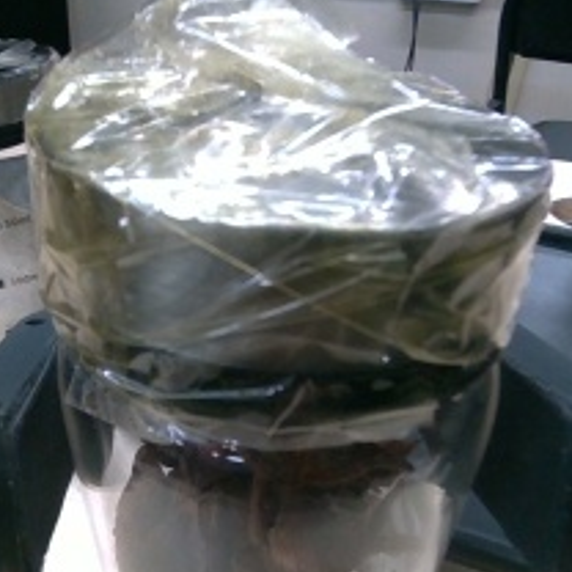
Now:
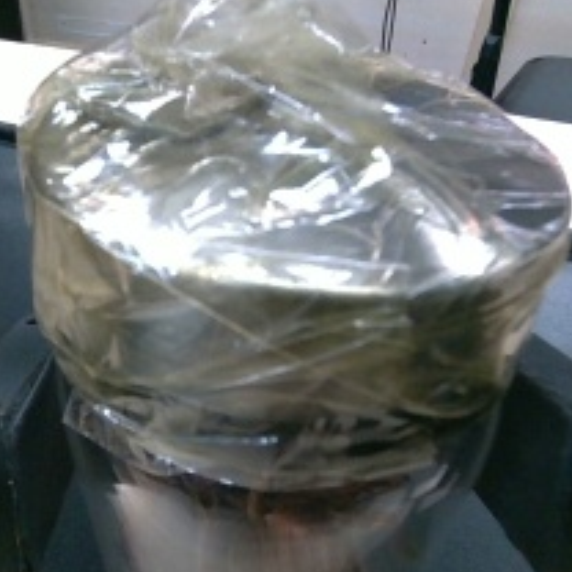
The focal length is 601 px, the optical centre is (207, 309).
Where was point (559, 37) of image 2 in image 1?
[563, 104]
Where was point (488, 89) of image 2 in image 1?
hidden
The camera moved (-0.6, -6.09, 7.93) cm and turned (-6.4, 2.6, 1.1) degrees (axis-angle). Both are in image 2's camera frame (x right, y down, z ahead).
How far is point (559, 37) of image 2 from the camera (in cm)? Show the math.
Match in image 1: (563, 104)
Lens distortion: small
Corrected for the turn = (563, 104) rotated by (6.4, -2.6, -1.1) degrees = (538, 25)
Shift in x = 538 - 559 = -21 px
Pixels from centre = 538 - 207 = 331 px
Depth = (focal length * move right - pixels from centre * move ahead) / shift = (601 * (-0.6) - 331 * 7.93) / (-21) = (-360.6 - 2624.83) / (-21) = -2985.43 / (-21) = 142.2 cm
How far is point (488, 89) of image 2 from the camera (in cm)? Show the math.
Match in image 1: hidden, so can't triangulate
Estimated depth ≈ 101.6 cm
